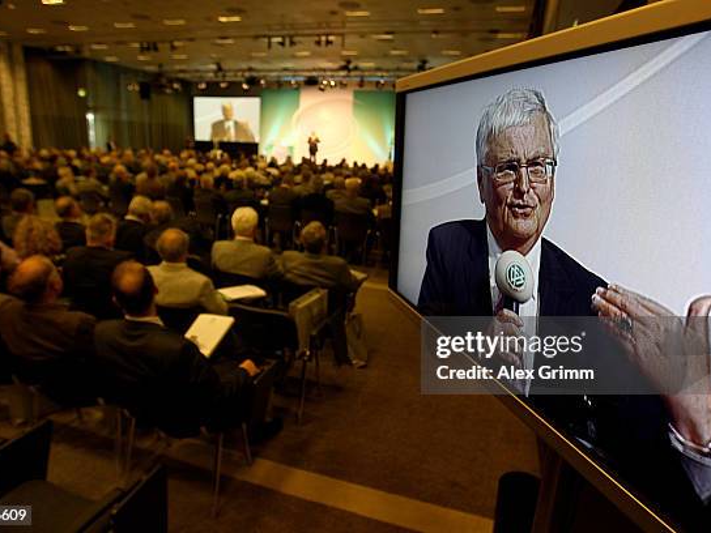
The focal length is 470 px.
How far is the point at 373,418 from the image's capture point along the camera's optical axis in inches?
121

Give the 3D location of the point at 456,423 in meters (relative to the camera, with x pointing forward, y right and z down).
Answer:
(3.03, 0.65, 1.01)

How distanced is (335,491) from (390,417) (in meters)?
0.79

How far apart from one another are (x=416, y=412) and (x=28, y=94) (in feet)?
58.1

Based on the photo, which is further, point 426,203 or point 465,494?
point 465,494

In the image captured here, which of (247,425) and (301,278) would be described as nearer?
(247,425)

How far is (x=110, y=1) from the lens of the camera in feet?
29.2

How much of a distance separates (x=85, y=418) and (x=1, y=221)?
2633mm

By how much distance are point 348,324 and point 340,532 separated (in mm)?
1799

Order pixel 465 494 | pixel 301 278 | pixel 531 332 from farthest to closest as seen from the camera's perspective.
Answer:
pixel 301 278, pixel 465 494, pixel 531 332

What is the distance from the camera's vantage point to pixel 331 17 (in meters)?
9.76

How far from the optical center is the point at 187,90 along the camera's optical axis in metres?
23.0

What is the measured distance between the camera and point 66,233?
408 cm

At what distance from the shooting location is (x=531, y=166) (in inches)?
32.3

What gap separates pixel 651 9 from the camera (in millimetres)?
580

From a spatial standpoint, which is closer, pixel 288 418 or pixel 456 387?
pixel 456 387

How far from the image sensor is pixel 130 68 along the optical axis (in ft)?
62.3

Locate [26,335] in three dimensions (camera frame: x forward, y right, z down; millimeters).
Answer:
(2323, -1642, 342)

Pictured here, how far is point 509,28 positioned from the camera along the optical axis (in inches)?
396

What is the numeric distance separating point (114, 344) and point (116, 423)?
2.54 feet

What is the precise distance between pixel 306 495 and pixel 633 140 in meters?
2.25

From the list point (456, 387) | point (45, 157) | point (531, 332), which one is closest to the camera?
point (531, 332)

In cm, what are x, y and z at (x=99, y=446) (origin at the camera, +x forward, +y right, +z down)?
(266, -146, 102)
